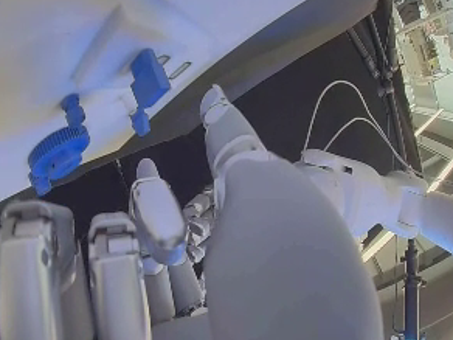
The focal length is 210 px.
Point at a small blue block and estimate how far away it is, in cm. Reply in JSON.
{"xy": [145, 79], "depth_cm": 12.1}
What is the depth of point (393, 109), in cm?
48.5
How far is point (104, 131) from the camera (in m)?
0.224
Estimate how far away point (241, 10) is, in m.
0.138
